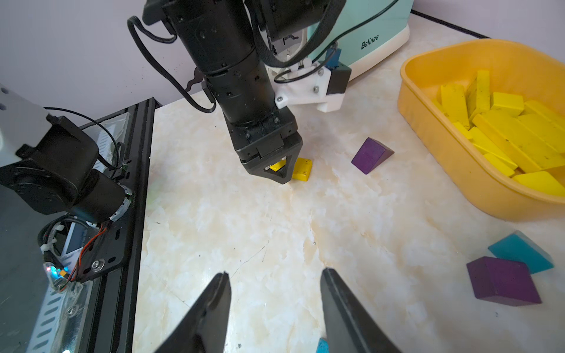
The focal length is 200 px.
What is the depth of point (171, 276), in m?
0.255
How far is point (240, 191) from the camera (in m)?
0.308
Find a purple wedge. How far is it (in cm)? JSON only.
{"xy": [371, 154], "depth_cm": 27.5}
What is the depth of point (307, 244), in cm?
24.3
